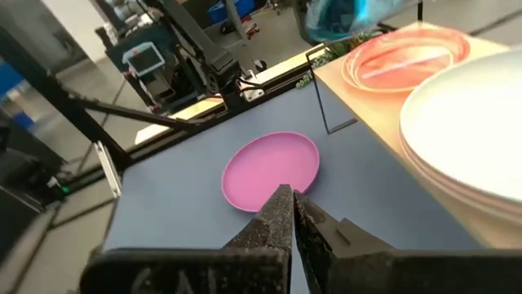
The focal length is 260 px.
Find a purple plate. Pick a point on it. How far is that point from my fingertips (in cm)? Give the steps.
Where the fingertips would meet: pixel (287, 194), depth ≈ 10.9 cm
Purple plate: pixel (276, 160), depth ≈ 53.3 cm
Forward = object depth − fingertip depth = 53.3 − 10.9 = 42.4 cm
Right of the fingertips ≈ 1.7 cm
Down from the fingertips ≈ 0.4 cm
Distance = √(forward² + right² + down²) = √(42.4² + 1.7² + 0.4²) = 42.4 cm
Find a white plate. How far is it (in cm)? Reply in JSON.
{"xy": [461, 113], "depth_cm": 26.2}
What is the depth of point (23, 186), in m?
0.711
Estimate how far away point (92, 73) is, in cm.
428.6
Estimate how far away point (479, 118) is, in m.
0.256
